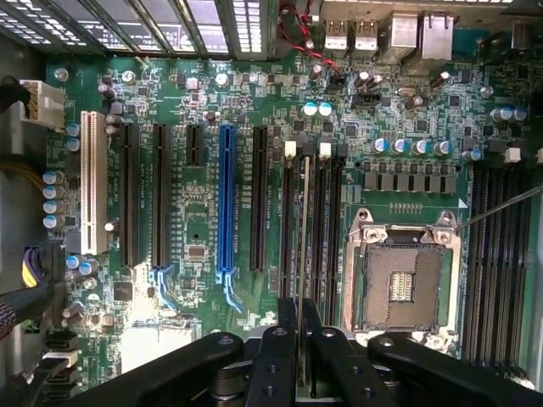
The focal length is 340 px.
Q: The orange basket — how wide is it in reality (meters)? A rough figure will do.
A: Not visible.
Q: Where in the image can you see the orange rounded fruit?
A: Orange rounded fruit not visible.
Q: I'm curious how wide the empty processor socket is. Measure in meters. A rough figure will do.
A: 0.05 m.
